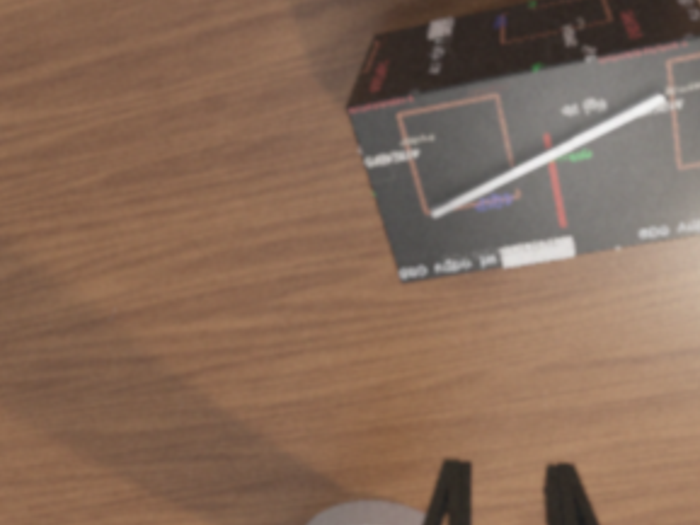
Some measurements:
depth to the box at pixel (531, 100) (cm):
24.6
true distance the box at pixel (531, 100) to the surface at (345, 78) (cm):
10.0
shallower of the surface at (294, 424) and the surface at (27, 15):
surface at (27, 15)
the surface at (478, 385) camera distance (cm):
40.1
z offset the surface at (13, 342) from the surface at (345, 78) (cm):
10.2
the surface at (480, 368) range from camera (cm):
39.5
